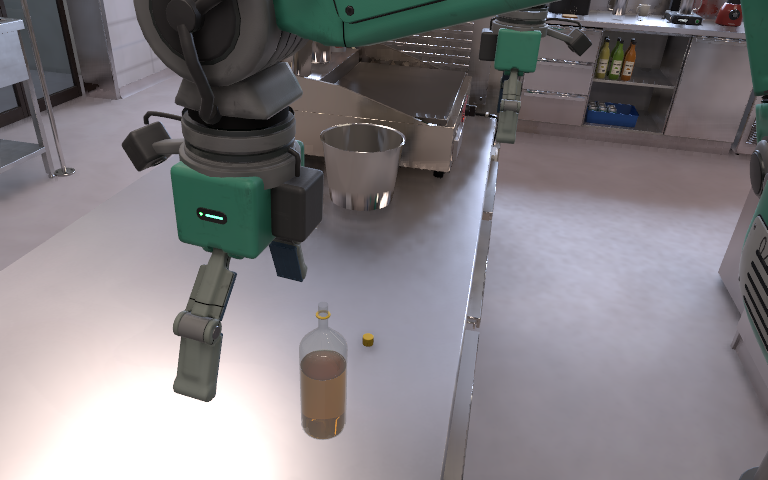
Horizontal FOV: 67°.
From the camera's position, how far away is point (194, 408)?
798 mm

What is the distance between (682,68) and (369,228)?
3832 mm

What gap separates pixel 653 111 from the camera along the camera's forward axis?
4.749 meters

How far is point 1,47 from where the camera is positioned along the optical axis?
2982mm

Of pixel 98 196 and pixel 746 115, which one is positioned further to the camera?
pixel 746 115

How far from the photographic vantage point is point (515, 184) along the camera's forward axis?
3.738 meters

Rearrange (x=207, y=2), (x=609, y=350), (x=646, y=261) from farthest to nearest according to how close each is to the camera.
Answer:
(x=646, y=261) > (x=609, y=350) > (x=207, y=2)

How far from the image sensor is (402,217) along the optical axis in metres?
1.327

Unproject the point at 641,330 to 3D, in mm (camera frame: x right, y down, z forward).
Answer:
(1086, 382, 2452)

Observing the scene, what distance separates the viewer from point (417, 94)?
1645 mm

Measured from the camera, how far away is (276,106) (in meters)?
0.311

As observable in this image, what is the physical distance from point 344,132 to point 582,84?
11.369ft

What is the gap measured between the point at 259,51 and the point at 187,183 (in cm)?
9.0

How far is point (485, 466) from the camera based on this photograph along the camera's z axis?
1.807 metres

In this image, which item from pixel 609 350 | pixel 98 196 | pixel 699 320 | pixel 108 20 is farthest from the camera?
pixel 108 20

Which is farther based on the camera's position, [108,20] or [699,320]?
[108,20]

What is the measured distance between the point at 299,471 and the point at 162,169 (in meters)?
1.025

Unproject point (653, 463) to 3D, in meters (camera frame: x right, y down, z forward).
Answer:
(0.857, 0.710, 1.848)

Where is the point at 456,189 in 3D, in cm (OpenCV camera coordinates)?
(18.4, -12.8, 147.7)

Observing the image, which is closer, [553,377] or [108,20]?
[553,377]

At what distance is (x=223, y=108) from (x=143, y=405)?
0.631 meters

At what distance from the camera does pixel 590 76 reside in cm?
432.0

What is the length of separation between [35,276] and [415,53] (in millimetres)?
1561
